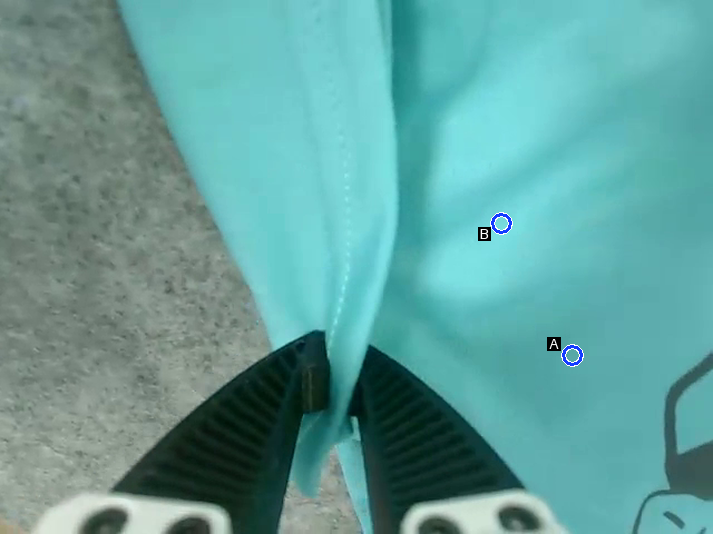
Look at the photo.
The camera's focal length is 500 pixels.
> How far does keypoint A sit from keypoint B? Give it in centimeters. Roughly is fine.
4 cm
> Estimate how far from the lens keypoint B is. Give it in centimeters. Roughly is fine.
12 cm
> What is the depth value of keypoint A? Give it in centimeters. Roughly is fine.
13 cm
